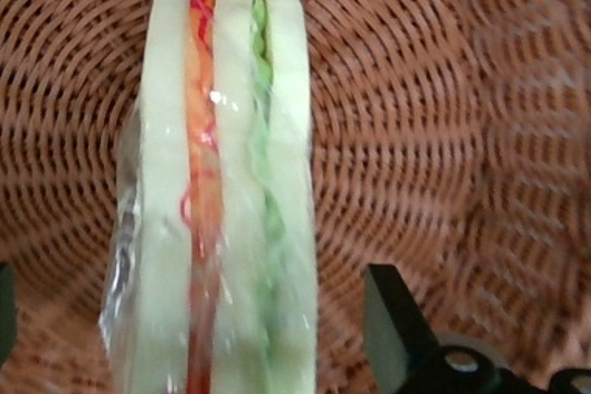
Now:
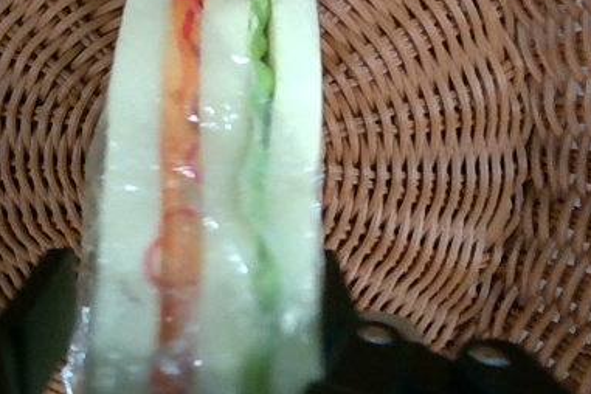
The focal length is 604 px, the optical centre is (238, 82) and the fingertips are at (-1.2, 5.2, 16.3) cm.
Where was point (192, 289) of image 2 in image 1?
[216, 228]
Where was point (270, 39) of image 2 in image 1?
[267, 39]
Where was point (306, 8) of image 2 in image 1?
[295, 15]
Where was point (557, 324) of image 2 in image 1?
[509, 283]
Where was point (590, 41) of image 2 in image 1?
[527, 43]
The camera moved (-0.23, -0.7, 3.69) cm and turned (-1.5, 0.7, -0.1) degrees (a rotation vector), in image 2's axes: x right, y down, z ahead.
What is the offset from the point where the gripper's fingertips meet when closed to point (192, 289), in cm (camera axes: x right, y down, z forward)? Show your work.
Match in image 1: (216, 228)
Lens distortion: small
Without the rotation = (216, 228) rotated by (1.5, -0.7, 0.1) degrees = (209, 211)
Parallax in y = 211 − 289 = -78 px
Pixels from centre = 211 − 82 = 129 px
Depth = (focal length × move down − pixels from centre × move ahead) / parallax = (604 × (-0.7) − 129 × 3.69) / (-78) = (-422.8 − 476.01) / (-78) = -898.81 / (-78) = 11.5 cm
Right of the camera = (x − centre x) × depth / focal length = (192 − 238) × 11.5 / 604 = -0.9 cm
Down from the camera = (y − centre y) × depth / focal length = (289 − 82) × 11.5 / 604 = 3.9 cm
From the fingertips = (right, down, depth) − fingertips = (-0.9, 3.9, 11.5) − (-1.2, 5.2, 16.3) = (0.3, -1.3, -4.8) cm
Would closing now pinch that exact spot? no
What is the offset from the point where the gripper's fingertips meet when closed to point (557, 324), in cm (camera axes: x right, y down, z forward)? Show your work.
Match in image 1: (509, 283)
Lens distortion: small
Without the rotation = (509, 283) rotated by (1.5, -0.7, 0.1) degrees = (498, 265)
Parallax in x = 498 − 557 = -59 px
Pixels from centre = 498 − 238 = 260 px
Depth = (focal length × move right − pixels from centre × move ahead) / parallax = (604 × (-0.23) − 260 × 3.69) / (-59) = (-138.92 − 959.4) / (-59) = -1098.32 / (-59) = 18.6 cm
Right of the camera = (x − centre x) × depth / focal length = (557 − 238) × 18.6 / 604 = 9.8 cm
Down from the camera = (y − centre y) × depth / focal length = (324 − 82) × 18.6 / 604 = 7.5 cm
From the fingertips = (right, down, depth) − fingertips = (9.8, 7.5, 18.6) − (-1.2, 5.2, 16.3) = (11.0, 2.3, 2.3) cm
Would closing now pinch that exact spot? no
